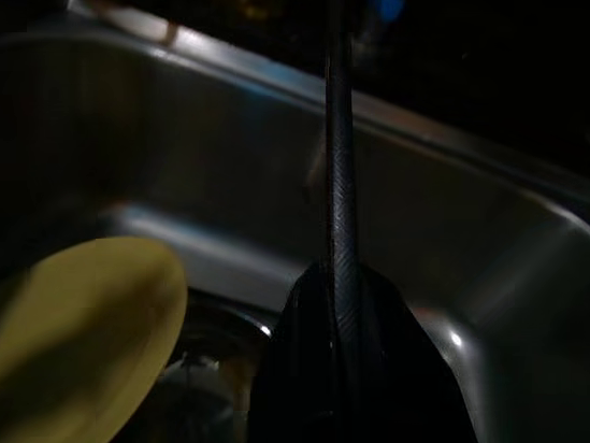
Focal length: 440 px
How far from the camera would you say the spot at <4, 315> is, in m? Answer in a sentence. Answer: Along the camera's viewing axis, the spot at <4, 315> is 0.322 meters out.
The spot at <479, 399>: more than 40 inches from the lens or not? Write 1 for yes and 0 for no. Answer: 0
